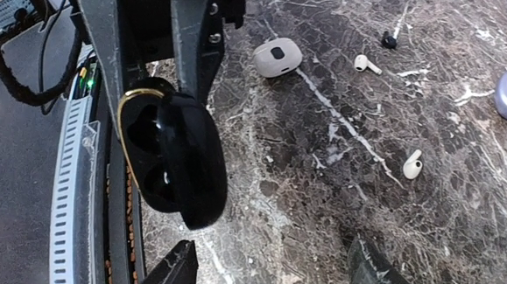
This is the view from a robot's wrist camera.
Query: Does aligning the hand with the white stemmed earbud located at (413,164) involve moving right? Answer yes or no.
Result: yes
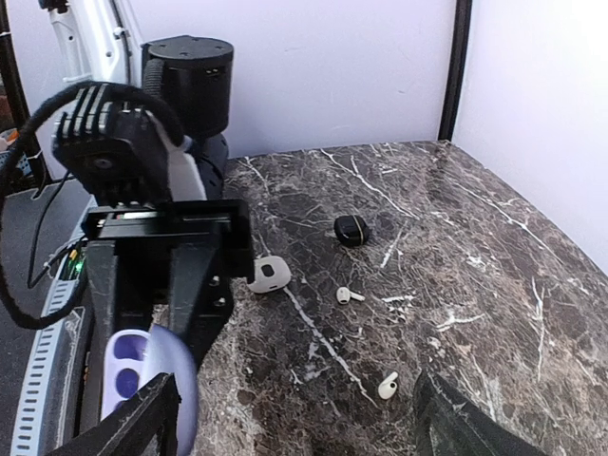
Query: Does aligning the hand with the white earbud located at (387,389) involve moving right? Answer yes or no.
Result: yes
